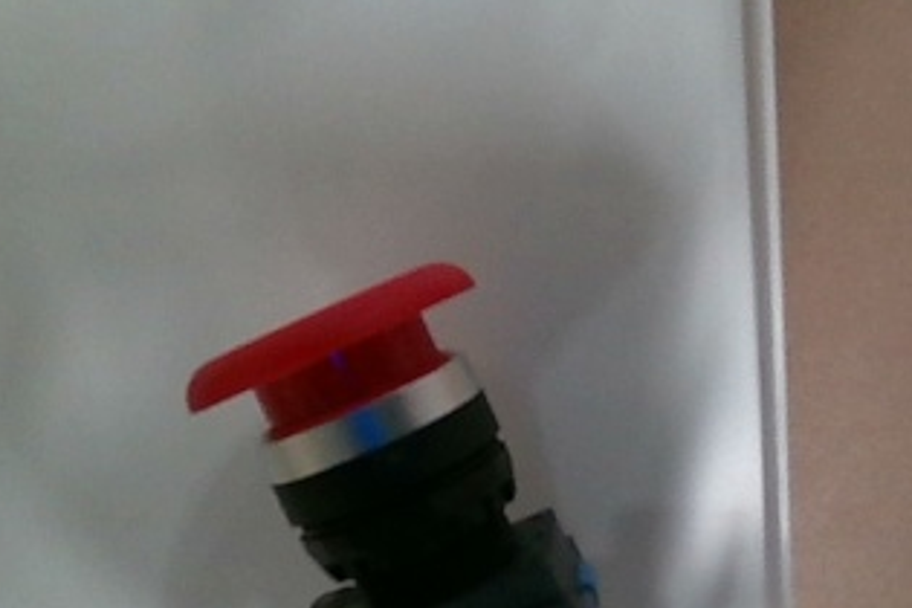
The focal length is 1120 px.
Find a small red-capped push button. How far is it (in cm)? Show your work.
Location: (360, 348)
Edge pixels: (317, 314), (359, 406)
Size in the image = √((359 − 317)² + (406 − 314)²) = 101 px
Actual size ≈ 1.2 cm
Depth = focal length × actual size / size in the image = 1120 × 1.2 / 101 = 13.3 cm
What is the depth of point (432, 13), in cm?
16.8
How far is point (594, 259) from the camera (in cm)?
17.2
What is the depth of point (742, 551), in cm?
17.7
